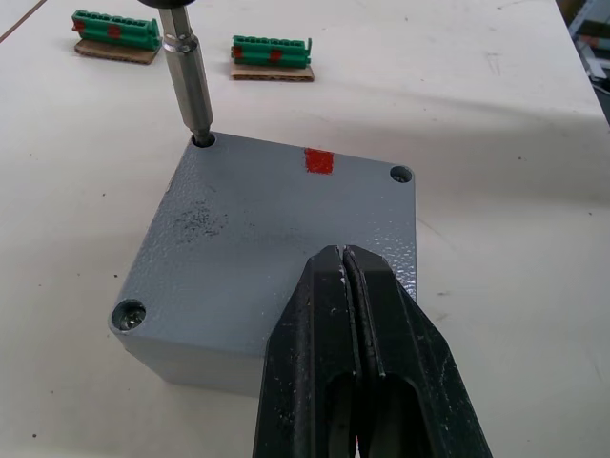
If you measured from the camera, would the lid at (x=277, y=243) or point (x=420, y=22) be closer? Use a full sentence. From the camera's viewpoint, the closer of the lid at (x=277, y=243) and point (x=420, y=22) is the lid at (x=277, y=243).
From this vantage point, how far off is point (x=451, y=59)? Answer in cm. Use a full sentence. From the viewpoint of this photo, point (x=451, y=59) is 26.7 centimetres away.
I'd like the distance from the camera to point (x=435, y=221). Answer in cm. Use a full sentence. From where the picture was taken, point (x=435, y=221) is about 18.2 centimetres away.
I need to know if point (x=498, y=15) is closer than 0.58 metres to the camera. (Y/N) Y
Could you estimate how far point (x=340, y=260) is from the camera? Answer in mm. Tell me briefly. In camera coordinates, point (x=340, y=260) has a depth of 88 millimetres.
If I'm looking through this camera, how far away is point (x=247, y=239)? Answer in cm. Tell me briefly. Along the camera's viewing axis, point (x=247, y=239) is 10.4 centimetres out.
